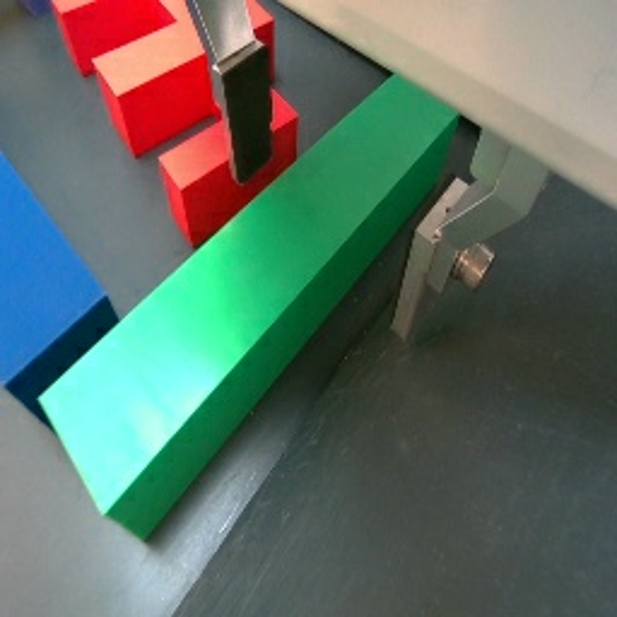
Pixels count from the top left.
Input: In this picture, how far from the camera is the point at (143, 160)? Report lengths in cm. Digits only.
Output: 21.4
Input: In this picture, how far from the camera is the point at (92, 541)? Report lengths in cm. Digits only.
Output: 13.4
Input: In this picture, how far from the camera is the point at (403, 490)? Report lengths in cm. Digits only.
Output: 10.1
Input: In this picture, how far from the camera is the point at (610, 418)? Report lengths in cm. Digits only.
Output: 8.4
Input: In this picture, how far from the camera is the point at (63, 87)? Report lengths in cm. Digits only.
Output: 23.8
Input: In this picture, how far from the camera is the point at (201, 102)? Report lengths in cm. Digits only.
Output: 22.8
